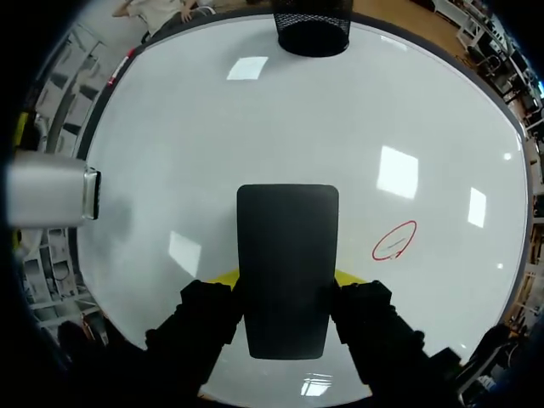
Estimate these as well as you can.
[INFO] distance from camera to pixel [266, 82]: 14.1 centimetres
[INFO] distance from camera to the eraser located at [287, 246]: 8.3 centimetres
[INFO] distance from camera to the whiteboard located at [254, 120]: 14.0 centimetres
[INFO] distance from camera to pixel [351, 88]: 12.9 centimetres
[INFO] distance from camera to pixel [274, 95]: 13.9 centimetres
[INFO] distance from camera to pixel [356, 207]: 12.4 centimetres
